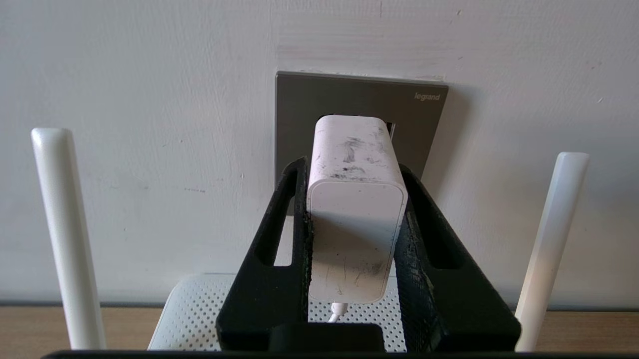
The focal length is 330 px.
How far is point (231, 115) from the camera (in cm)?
18.3
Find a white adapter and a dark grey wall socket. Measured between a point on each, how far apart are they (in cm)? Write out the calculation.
White adapter: pixel (358, 195), depth ≈ 9.4 cm
Dark grey wall socket: pixel (400, 101), depth ≈ 16.7 cm
Offset across the image ≈ 5.5 cm
Depth offset = 16.7 - 9.4 = 7.3 cm
Distance = sqrt(offset across the image^2 + depth offset^2) = sqrt(5.5^2 + 7.3^2) = 9.1 cm
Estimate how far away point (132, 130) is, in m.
0.190
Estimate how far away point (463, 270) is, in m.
0.077
